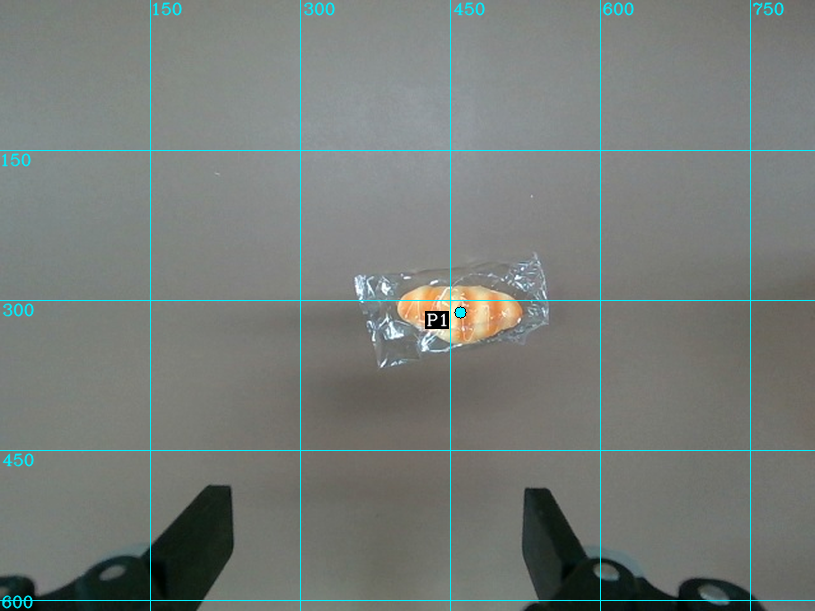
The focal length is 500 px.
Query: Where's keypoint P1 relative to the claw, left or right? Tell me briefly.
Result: right
